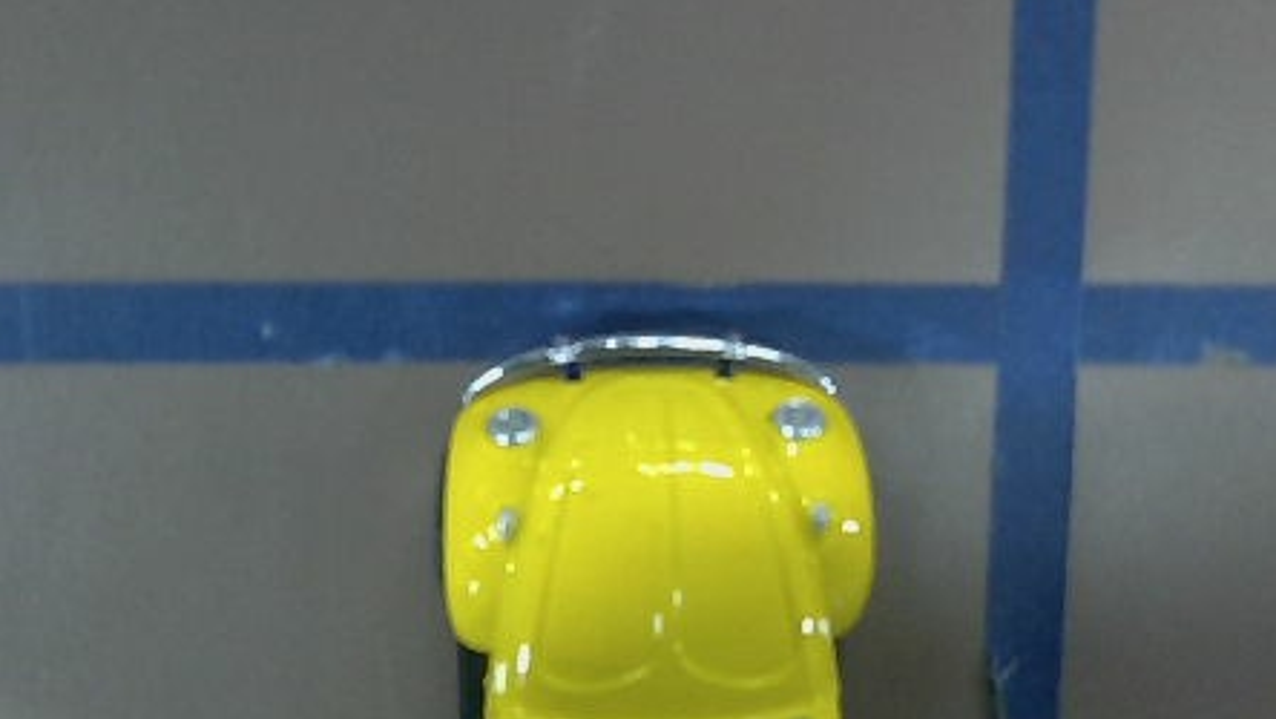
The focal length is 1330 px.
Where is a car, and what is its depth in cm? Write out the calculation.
Location: (653, 498)
Endpoints: (484, 690), (837, 690)
Apparent size = 837 − 484 = 353 px
Real size ≈ 3.6 cm
Depth = focal length × real size ÷ apparent size = 1330 × 3.6 ÷ 353 = 13.6 cm
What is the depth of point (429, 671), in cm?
16.6
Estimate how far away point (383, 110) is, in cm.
15.6
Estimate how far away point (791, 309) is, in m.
0.16
